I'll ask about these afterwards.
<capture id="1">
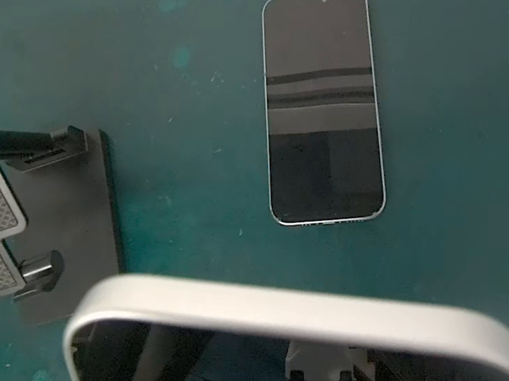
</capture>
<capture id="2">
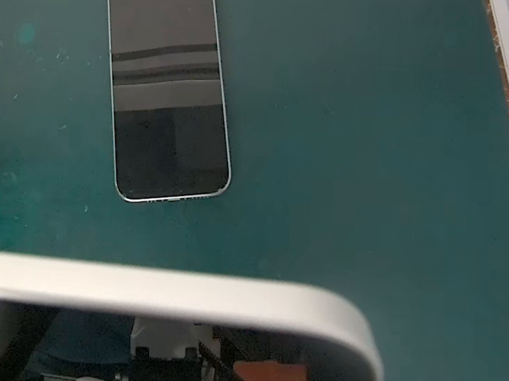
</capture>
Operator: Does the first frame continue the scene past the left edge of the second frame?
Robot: Yes
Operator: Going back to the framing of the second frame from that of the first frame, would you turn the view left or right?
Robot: Right
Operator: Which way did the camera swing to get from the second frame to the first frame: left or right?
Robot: Left
